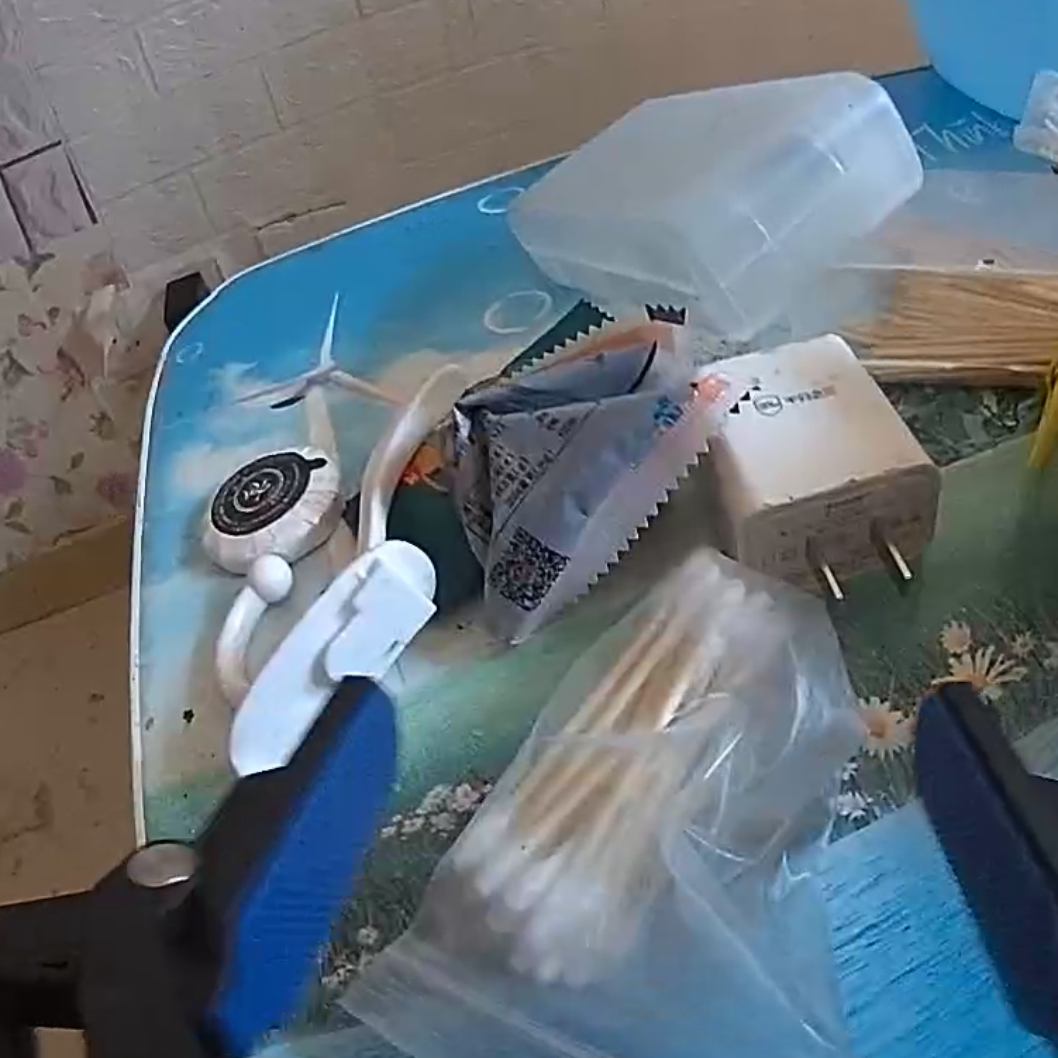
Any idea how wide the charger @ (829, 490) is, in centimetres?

It measures about 3.8 centimetres.

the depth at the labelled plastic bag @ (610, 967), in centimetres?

Approximately 10.9 centimetres.

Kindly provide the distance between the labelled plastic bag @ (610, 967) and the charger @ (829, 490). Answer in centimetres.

They're about 8.5 centimetres apart.

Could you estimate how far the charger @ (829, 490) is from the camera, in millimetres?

About 146 millimetres.

